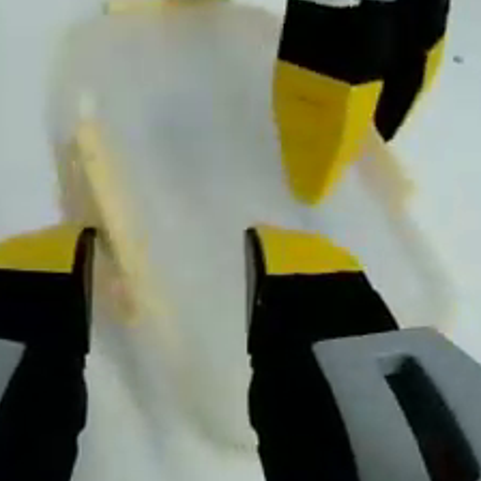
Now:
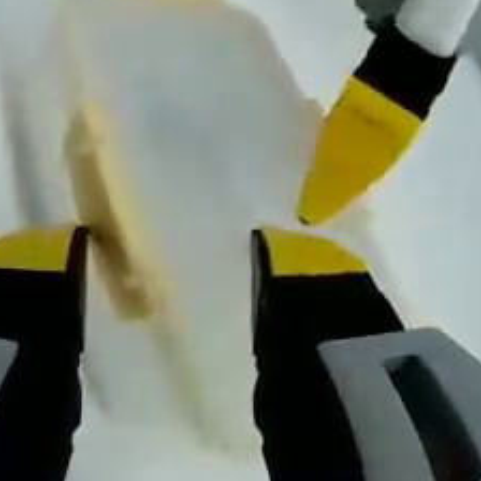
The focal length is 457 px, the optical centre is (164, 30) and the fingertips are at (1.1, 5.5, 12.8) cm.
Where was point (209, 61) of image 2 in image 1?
[211, 70]
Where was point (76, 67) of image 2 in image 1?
[72, 95]
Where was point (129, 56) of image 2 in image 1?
[126, 75]
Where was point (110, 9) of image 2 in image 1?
[108, 34]
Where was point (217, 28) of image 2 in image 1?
[222, 30]
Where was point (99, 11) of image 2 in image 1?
[96, 38]
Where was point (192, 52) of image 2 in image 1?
[191, 65]
